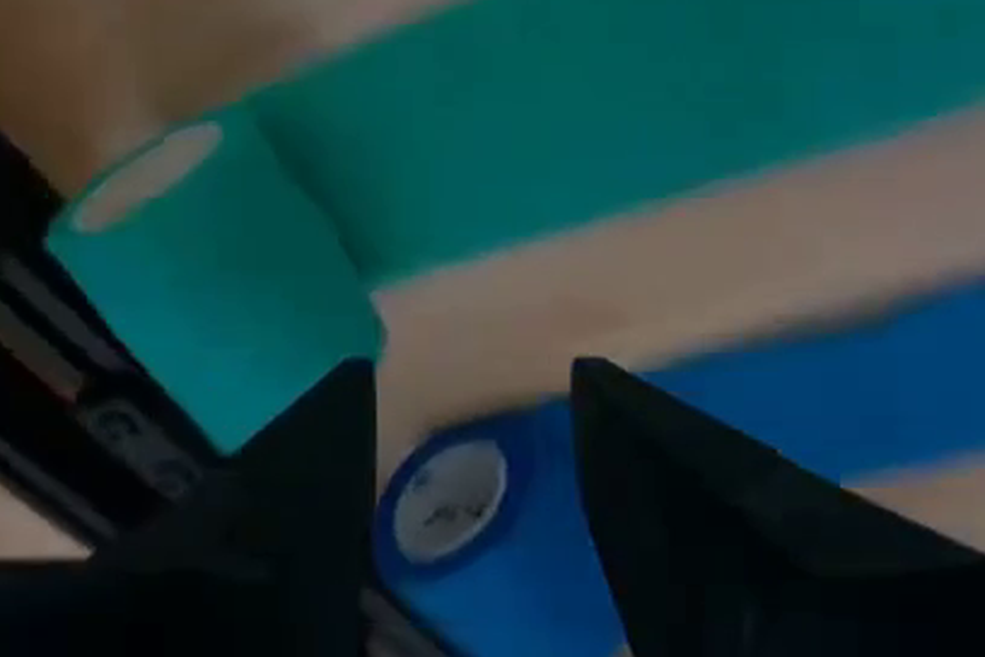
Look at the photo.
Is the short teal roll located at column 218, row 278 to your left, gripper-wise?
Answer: yes
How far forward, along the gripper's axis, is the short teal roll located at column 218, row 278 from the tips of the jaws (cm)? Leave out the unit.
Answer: 2.3
